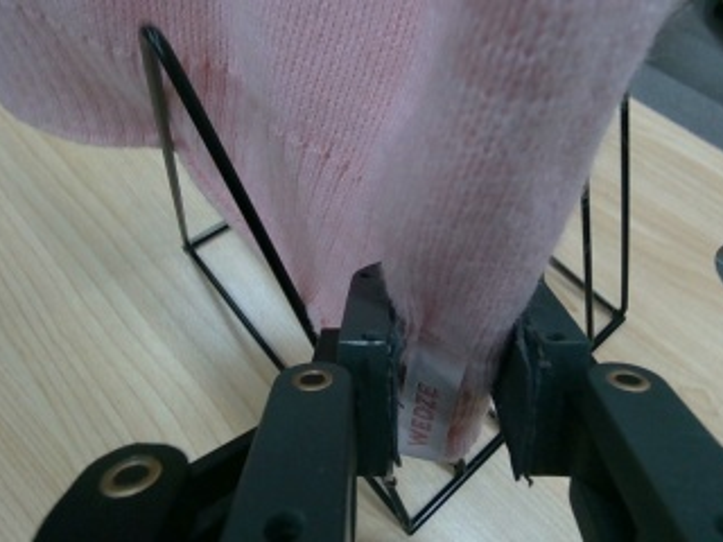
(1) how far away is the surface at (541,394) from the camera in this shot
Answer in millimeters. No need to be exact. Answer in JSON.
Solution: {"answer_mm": 74}
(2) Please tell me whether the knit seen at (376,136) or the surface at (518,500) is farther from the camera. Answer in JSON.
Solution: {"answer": "surface at (518,500)"}
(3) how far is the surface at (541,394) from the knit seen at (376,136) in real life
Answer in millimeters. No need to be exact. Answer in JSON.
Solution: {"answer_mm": 67}
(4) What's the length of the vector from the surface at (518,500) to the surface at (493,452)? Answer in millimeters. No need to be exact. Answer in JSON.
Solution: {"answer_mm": 22}
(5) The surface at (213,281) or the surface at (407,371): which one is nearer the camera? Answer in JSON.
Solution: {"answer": "surface at (407,371)"}
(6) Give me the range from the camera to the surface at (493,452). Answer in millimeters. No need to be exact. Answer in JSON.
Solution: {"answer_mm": 222}
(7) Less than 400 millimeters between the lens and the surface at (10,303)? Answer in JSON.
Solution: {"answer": true}
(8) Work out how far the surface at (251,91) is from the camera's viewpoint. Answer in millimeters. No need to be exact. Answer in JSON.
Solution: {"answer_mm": 127}
